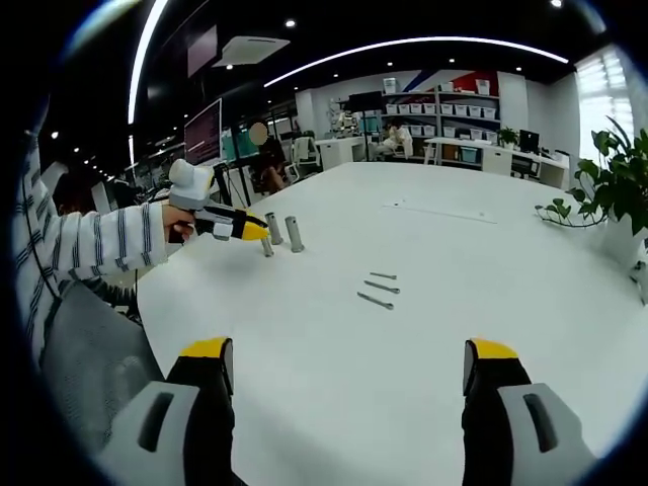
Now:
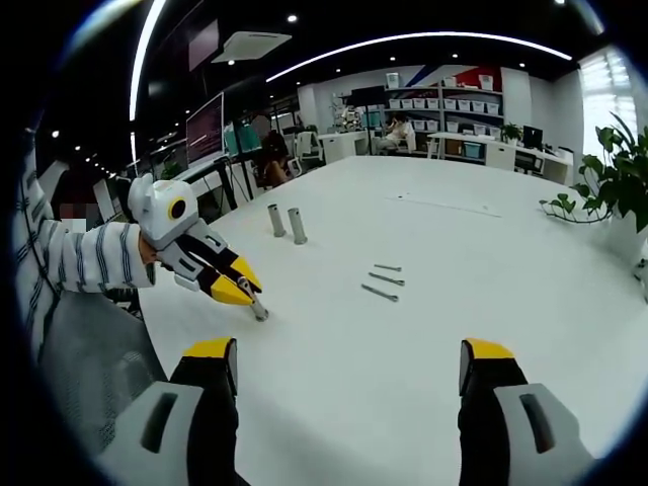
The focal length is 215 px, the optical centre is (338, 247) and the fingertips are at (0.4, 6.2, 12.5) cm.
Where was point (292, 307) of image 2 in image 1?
[288, 314]
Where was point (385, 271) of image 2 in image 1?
[380, 279]
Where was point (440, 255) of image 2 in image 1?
[436, 262]
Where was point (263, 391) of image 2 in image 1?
[260, 394]
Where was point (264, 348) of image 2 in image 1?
[260, 353]
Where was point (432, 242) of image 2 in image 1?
[428, 249]
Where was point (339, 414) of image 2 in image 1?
[335, 417]
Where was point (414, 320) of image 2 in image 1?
[409, 327]
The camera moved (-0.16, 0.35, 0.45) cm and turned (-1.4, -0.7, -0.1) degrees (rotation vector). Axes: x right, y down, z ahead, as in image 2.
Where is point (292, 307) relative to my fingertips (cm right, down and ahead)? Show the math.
In image 1: (288, 314)
Lens distortion: small
Without the rotation = (288, 314) rotated by (1.4, 0.7, 0.1) degrees = (291, 308)
Shift in x = 291 - 292 = -1 px, too small to triangulate
Estimated depth: about 26.0 cm
Right of the camera: about -5.9 cm
Down from the camera: about 7.6 cm
Offset = (right, down, depth) - fingertips = (-5.9, 7.6, 26.0) - (0.4, 6.2, 12.5) = (-6.3, 1.4, 13.5) cm
Between the fingers? no
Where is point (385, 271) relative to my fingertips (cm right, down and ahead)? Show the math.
In image 1: (380, 279)
Lens distortion: small
Without the rotation = (380, 279) rotated by (1.4, 0.7, 0.1) degrees = (383, 274)
Shift in y = 274 - 271 = 3 px, too small to triangulate
Estimated depth: about 29.4 cm
Right of the camera: about 6.6 cm
Down from the camera: about 3.3 cm
Offset = (right, down, depth) - fingertips = (6.6, 3.3, 29.4) - (0.4, 6.2, 12.5) = (6.2, -2.9, 16.9) cm
Between the fingers? no
